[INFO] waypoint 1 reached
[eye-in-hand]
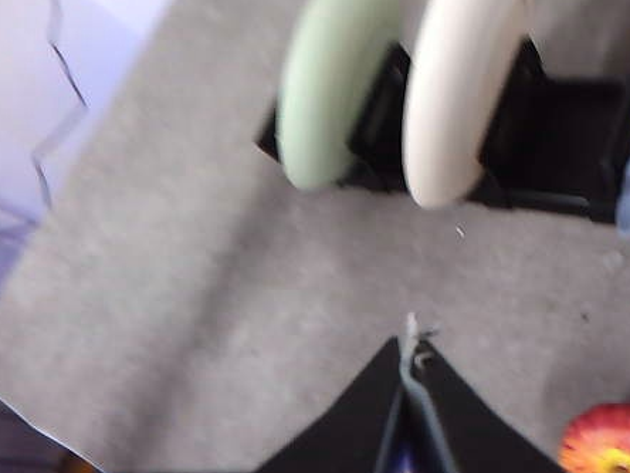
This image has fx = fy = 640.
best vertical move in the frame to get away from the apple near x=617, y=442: up
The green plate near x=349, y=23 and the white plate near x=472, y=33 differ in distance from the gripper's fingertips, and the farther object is the green plate.
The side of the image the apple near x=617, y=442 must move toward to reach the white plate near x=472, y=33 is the left.
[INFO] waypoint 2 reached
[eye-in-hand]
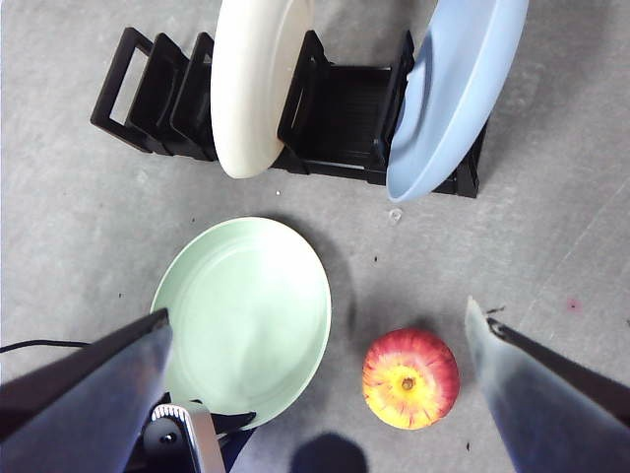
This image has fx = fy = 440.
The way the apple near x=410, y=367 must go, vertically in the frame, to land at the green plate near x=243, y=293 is up.
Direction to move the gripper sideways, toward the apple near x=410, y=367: right.
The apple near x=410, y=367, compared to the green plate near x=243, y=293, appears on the right side in the image.
